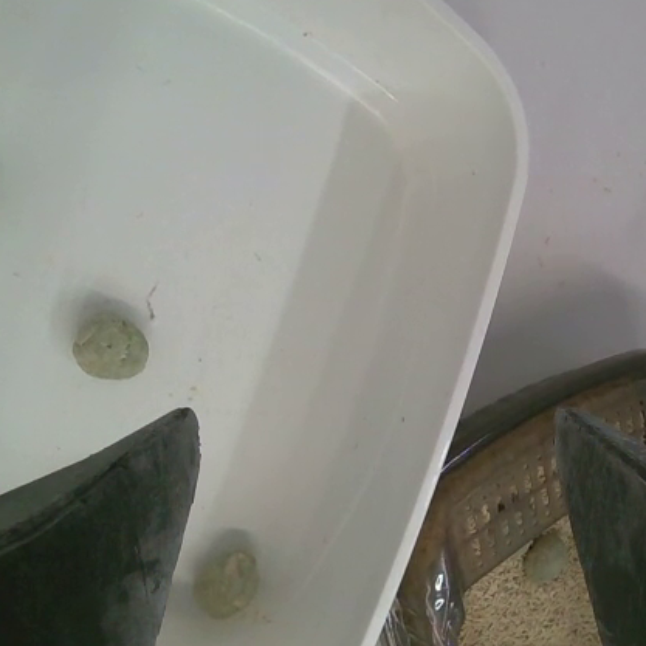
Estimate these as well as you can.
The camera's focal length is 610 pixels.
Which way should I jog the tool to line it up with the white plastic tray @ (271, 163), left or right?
left
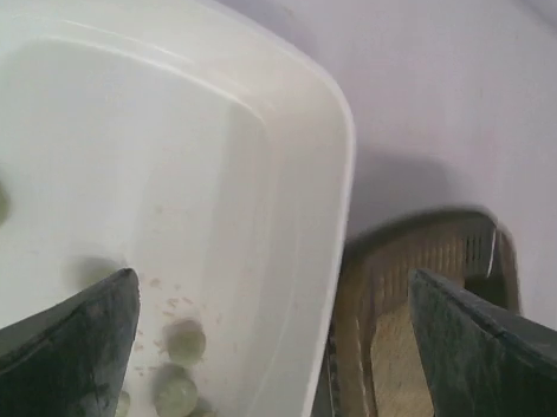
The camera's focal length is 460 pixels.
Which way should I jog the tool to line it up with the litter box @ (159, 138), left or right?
left
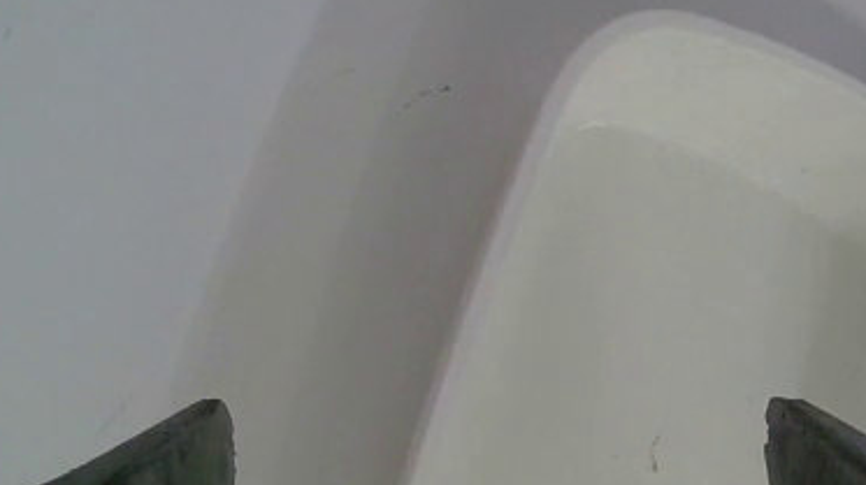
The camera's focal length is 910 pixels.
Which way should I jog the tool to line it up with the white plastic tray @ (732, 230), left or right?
right
